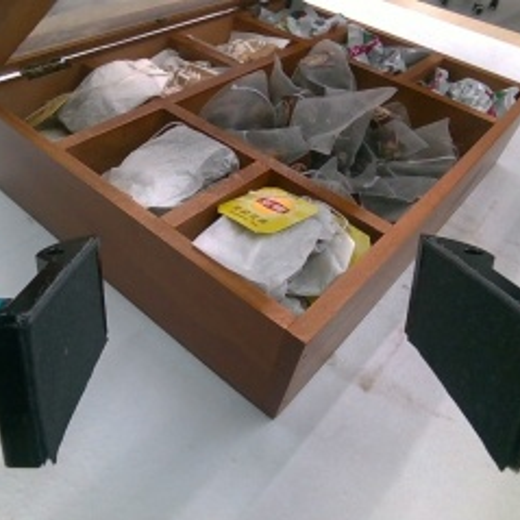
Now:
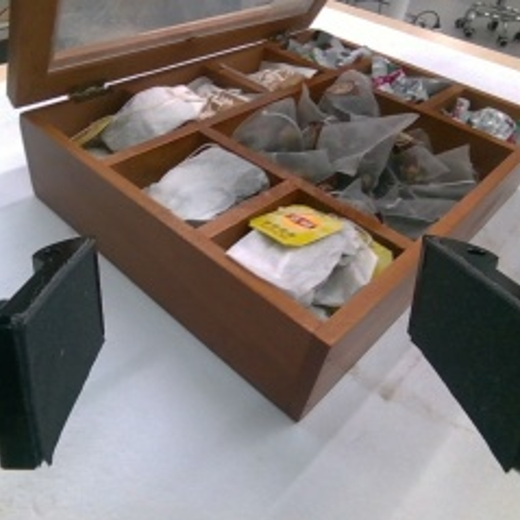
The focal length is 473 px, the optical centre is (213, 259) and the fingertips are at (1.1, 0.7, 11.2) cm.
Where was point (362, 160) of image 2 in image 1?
[338, 137]
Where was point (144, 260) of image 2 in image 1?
[107, 250]
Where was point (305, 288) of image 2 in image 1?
[278, 280]
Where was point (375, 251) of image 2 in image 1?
[352, 236]
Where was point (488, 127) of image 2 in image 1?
[467, 99]
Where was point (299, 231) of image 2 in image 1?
[271, 217]
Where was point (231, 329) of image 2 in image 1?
[201, 324]
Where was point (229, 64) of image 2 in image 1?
[197, 35]
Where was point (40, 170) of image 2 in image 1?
out of view
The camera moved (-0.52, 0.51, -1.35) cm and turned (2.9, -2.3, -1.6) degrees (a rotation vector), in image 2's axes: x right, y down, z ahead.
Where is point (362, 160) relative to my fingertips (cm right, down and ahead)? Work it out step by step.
In image 1: (338, 137)
Lens distortion: small
Without the rotation = (338, 137) rotated by (-2.9, 2.3, 1.6) degrees = (360, 165)
Shift in y = 165 − 160 = 5 px, too small to triangulate
Depth ≈ 23.6 cm
Right of the camera = (x − centre x) × depth ÷ focal length = (362 − 213) × 23.6 ÷ 473 = 7.4 cm
Down from the camera = (y − centre y) × depth ÷ focal length = (160 − 259) × 23.6 ÷ 473 = -4.9 cm
Offset = (right, down, depth) − fingertips = (7.4, -4.9, 23.6) − (1.1, 0.7, 11.2) = (6.3, -5.6, 12.4) cm
Is that point where the fingertips would close? no
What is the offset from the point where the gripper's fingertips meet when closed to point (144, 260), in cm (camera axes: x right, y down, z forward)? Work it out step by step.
In image 1: (107, 250)
Lens distortion: small
Without the rotation = (107, 250) rotated by (-2.9, 2.3, 1.6) degrees = (127, 271)
Shift in x = 127 − 144 = -17 px
Pixels from centre = 127 − 213 = -86 px
Depth = (focal length × move right − pixels from centre × move ahead) ÷ shift = (473 × (-0.52) − (-86) × (-1.35)) ÷ (-17) = (-245.96 − 116.1) ÷ (-17) = -362.06 ÷ (-17) = 21.3 cm
Right of the camera = (x − centre x) × depth ÷ focal length = (144 − 213) × 21.3 ÷ 473 = -3.1 cm
Down from the camera = (y − centre y) × depth ÷ focal length = (260 − 259) × 21.3 ÷ 473 = 0.0 cm
Offset = (right, down, depth) − fingertips = (-3.1, 0.0, 21.3) − (1.1, 0.7, 11.2) = (-4.2, -0.7, 10.1) cm
Is that point where the fingertips would close? no
